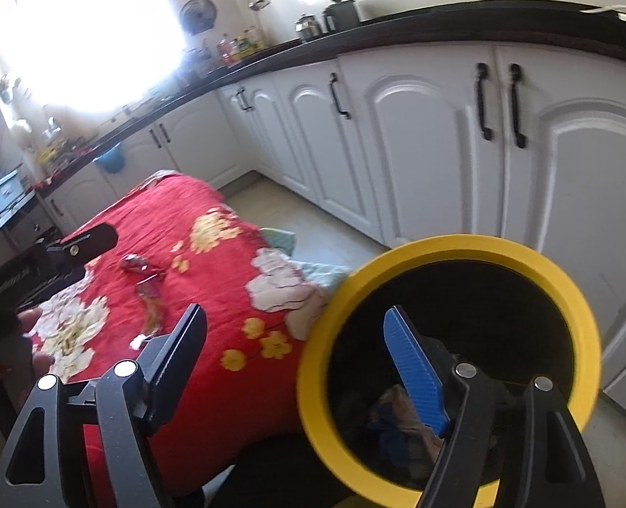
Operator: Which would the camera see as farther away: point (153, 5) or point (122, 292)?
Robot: point (153, 5)
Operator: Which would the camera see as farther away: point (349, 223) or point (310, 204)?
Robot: point (310, 204)
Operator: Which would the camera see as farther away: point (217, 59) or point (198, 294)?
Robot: point (217, 59)
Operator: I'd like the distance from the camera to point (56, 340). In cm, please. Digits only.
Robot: 28.1
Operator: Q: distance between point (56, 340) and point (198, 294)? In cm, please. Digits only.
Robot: 25.6
